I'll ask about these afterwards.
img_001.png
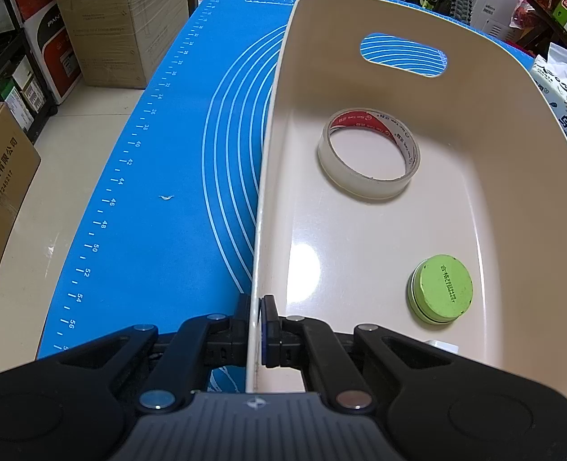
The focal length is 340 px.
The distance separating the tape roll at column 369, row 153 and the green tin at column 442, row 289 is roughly 13.2 centimeters.
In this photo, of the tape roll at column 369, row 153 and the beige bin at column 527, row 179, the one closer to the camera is the beige bin.
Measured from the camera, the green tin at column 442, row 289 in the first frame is 21.2 centimeters away.
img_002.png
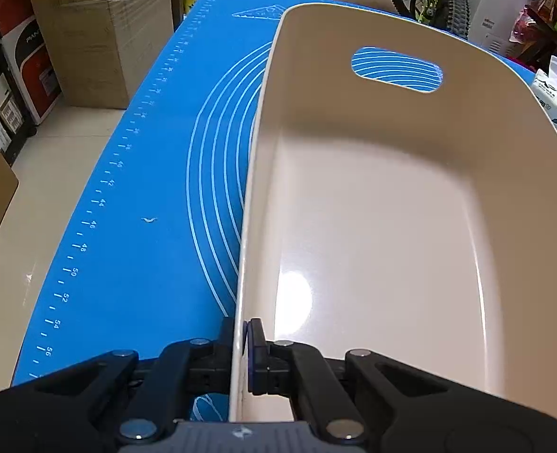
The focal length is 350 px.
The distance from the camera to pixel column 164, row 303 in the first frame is 20.5 centimeters.
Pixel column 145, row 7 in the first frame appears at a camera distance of 69.1 centimeters.
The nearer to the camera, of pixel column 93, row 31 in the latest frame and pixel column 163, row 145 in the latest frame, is pixel column 163, row 145 in the latest frame.
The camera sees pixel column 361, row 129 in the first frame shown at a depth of 29.1 centimeters.
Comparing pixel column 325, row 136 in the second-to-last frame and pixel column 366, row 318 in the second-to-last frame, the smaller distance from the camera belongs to pixel column 366, row 318 in the second-to-last frame.
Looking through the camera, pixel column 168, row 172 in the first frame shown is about 24.8 centimeters away.
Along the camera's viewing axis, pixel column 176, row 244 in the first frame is 22.3 centimeters out.
